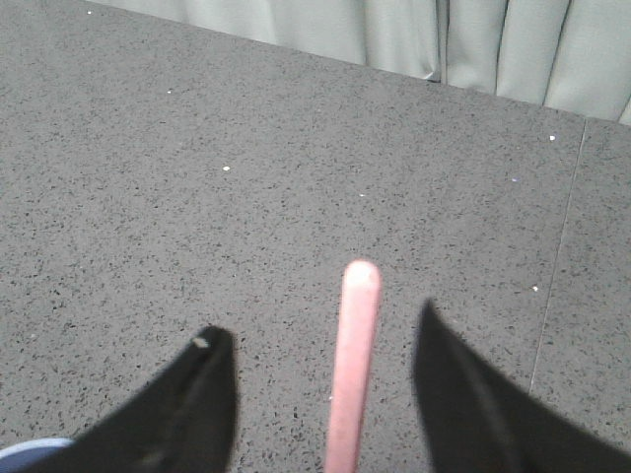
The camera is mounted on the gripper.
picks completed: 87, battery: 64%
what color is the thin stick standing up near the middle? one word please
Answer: pink
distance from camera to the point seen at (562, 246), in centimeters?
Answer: 37.0
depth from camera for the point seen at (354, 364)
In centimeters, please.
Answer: 10.3
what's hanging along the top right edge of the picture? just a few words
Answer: a pale, pleated curtain
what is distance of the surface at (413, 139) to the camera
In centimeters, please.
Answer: 46.4
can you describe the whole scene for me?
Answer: a thin pink stick with a rounded end pokes up between two blurry dark gripper fingers, over a speckled grey surface. a pale pleated curtain runs along the top, and part of a rounded blue-rimmed object shows in the bottom left corner.
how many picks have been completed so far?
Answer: 87 picks have been completed so far.
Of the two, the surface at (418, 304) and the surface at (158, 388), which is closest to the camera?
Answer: surface at (158, 388)
